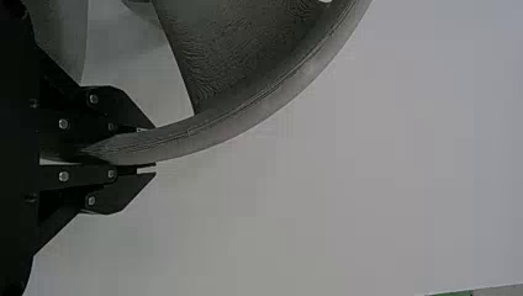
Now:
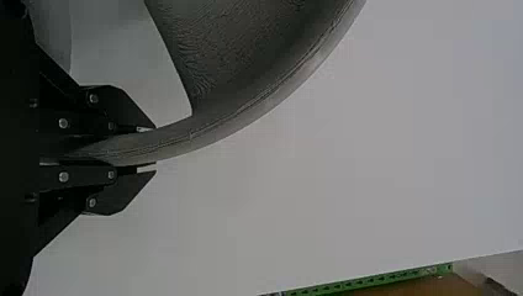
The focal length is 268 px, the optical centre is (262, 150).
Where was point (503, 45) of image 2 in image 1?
[509, 90]
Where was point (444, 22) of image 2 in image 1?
[448, 69]
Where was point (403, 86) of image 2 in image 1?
[411, 128]
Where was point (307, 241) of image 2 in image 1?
[316, 282]
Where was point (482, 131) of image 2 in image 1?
[495, 173]
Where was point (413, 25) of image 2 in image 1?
[418, 71]
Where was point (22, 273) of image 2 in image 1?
on the gripper
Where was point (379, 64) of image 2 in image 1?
[385, 107]
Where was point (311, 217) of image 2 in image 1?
[320, 257]
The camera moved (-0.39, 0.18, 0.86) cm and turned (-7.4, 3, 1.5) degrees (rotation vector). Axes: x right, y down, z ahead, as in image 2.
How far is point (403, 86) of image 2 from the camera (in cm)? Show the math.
Same point in image 1: (411, 128)
Lens distortion: small
Without the rotation = (411, 128) rotated by (7.4, -3, -1.5) degrees = (395, 90)
Disparity in x = 395 - 403 = -8 px, too small to triangulate
Depth by eye ≈ 24.1 cm
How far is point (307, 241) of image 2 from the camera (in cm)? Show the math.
Same point in image 1: (316, 282)
Lens distortion: small
Without the rotation = (316, 282) rotated by (7.4, -3, -1.5) degrees = (302, 239)
Disparity in x = 302 - 307 = -5 px, too small to triangulate
Depth by eye ≈ 25.2 cm
